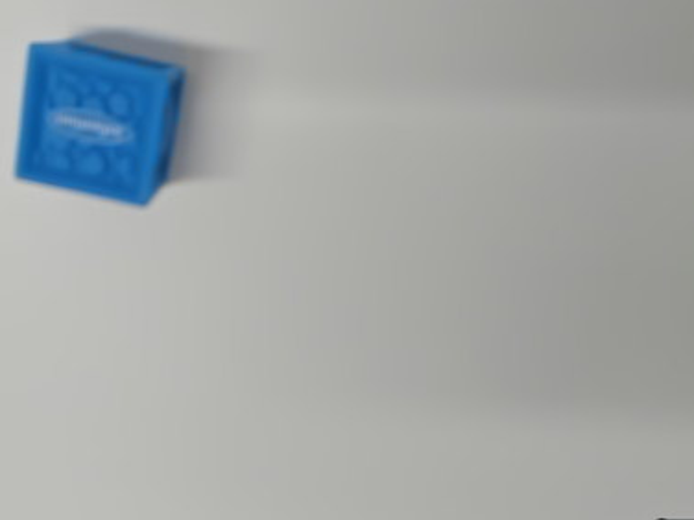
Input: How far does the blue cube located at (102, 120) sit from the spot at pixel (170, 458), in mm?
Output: Roughly 176 mm in a straight line.
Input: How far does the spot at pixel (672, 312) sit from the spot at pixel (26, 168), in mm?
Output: Roughly 291 mm in a straight line.
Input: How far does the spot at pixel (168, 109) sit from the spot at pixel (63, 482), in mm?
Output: Roughly 199 mm in a straight line.
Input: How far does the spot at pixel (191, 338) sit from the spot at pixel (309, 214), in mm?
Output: Roughly 82 mm in a straight line.
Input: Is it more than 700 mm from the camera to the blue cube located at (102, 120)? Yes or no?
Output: No
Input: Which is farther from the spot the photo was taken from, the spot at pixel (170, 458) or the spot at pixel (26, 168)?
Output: Farther: the spot at pixel (170, 458)
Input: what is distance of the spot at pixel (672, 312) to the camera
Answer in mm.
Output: I'd say 438 mm.
